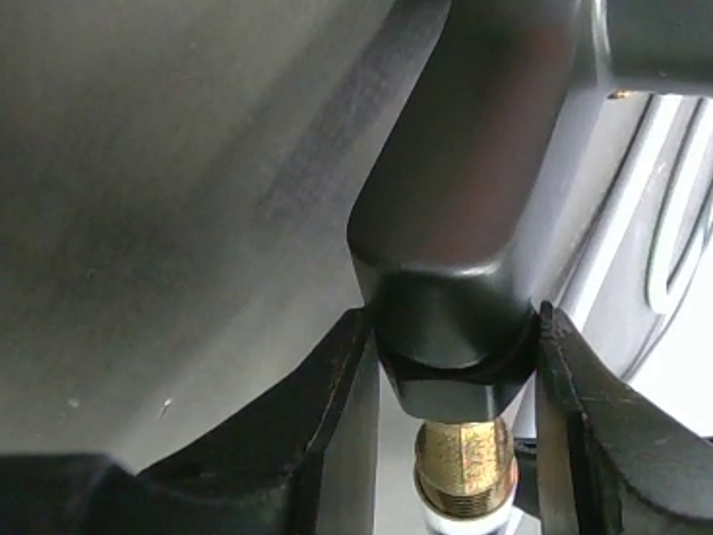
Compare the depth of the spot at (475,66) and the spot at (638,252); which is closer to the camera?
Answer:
the spot at (475,66)
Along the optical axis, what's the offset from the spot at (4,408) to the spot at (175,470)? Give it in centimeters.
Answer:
-3.3 cm
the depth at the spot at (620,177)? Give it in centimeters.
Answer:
37.8 cm
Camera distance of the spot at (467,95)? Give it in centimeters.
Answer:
12.2 cm
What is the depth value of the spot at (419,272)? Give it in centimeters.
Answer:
11.0 cm
